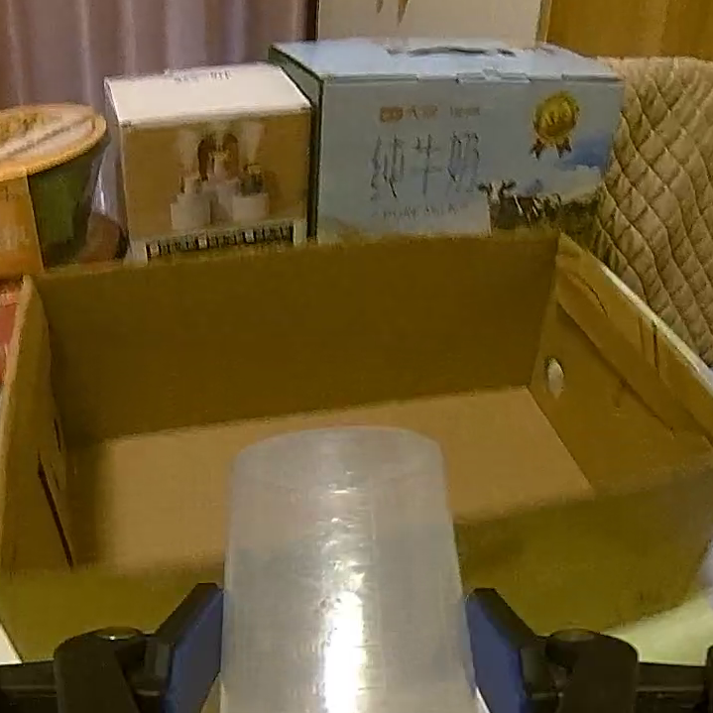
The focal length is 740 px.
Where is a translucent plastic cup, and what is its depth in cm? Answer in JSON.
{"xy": [346, 646], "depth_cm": 12.8}
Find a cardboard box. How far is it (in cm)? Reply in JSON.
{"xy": [214, 145], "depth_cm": 46.5}
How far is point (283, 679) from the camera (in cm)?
12.7
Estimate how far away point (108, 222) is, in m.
0.514
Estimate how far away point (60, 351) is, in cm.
41.3
